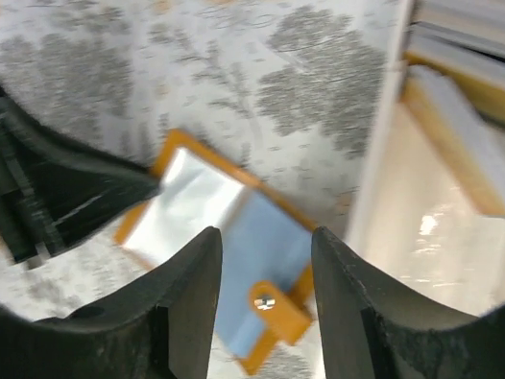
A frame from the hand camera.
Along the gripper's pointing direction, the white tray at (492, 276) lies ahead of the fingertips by 3.5 cm.
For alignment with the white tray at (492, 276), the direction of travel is right.
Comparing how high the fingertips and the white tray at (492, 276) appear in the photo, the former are higher.
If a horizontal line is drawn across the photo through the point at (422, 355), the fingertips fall above it.
